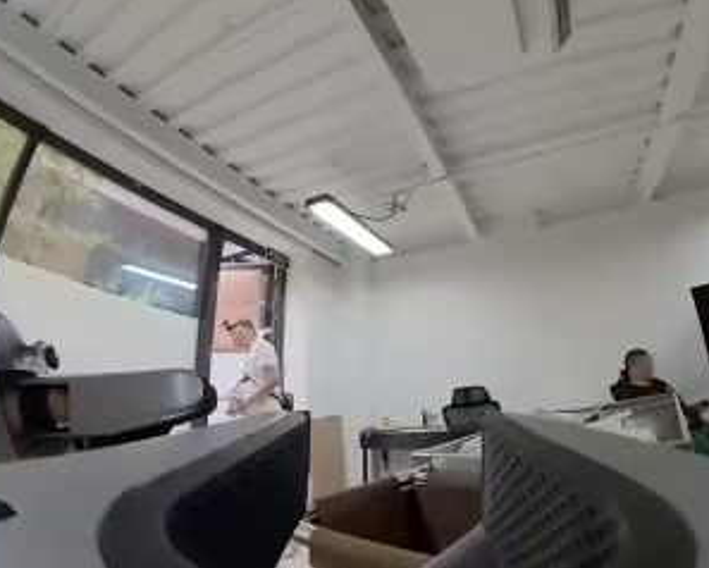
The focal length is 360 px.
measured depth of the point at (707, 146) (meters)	2.19
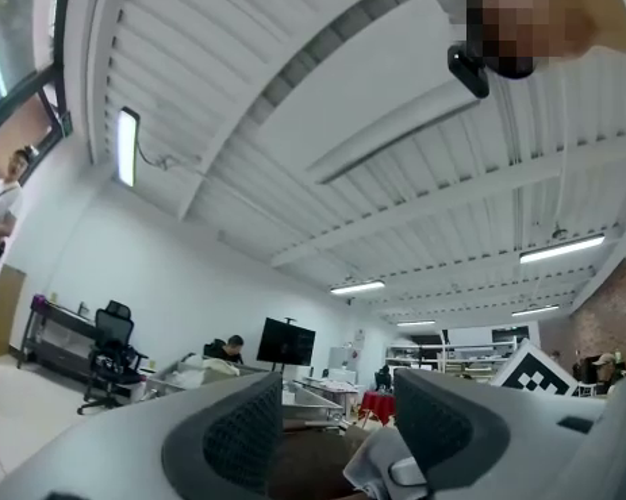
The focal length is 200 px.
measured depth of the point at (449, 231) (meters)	2.39
